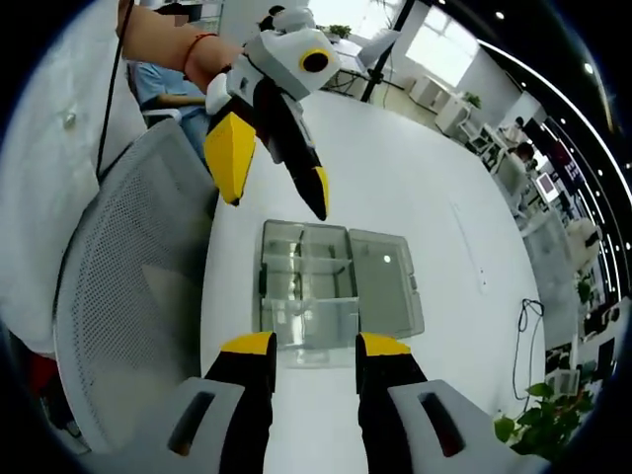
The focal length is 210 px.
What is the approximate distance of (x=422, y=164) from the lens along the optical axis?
0.545m

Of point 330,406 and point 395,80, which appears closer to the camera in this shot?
point 330,406

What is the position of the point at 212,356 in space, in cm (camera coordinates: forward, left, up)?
(20.6, 12.8, -14.2)

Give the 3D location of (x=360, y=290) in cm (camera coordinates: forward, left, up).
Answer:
(27.6, -6.0, -6.7)

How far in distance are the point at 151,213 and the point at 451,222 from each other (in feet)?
1.987

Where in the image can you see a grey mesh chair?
(129,277)

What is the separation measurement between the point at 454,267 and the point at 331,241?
0.972ft

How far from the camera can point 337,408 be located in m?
0.211

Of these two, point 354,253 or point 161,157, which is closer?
point 161,157

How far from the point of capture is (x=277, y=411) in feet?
0.634

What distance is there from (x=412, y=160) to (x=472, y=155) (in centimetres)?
67.6

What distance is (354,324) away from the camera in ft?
0.776

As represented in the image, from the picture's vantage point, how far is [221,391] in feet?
0.168

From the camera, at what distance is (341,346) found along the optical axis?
215 mm

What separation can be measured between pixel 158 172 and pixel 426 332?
464 millimetres

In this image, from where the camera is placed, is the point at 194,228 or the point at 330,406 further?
the point at 194,228

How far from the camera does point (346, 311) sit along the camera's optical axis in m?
0.251

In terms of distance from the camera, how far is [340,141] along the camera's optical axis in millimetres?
472
